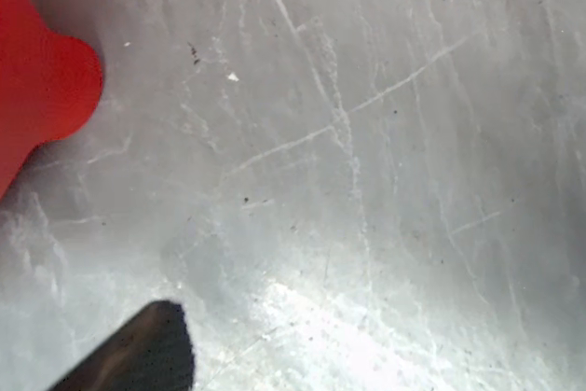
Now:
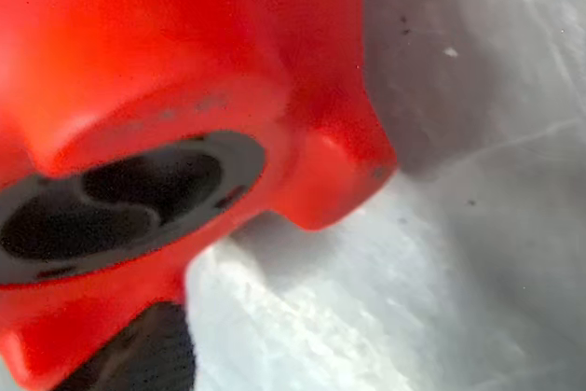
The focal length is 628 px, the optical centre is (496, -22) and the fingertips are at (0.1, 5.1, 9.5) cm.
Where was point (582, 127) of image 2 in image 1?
[334, 132]
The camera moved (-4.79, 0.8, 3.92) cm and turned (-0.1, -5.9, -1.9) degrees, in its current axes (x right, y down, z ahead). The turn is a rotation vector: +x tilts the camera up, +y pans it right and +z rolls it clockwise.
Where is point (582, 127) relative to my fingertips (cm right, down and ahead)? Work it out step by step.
Match in image 1: (334, 132)
Lens distortion: small
Corrected for the turn = (334, 132) rotated by (0.1, 5.9, 1.9) degrees = (397, 123)
Disparity in x = 397 − 582 = -185 px
Pixels from centre = 397 − 496 = -99 px
Depth = (focal length × move right − pixels from centre × move ahead) ÷ disparity = (628 × (-4.79) − (-99) × 3.92) ÷ (-185) = (-3008.12 − (-388.08)) ÷ (-185) = -2620.04 ÷ (-185) = 14.2 cm
Right of the camera ≈ 1.9 cm
Down from the camera ≈ 3.1 cm
From the fingertips = (right, down, depth) − fingertips = (1.9, 3.1, 14.2) − (0.1, 5.1, 9.5) = (1.8, -2.0, 4.7) cm
Between the fingers? no
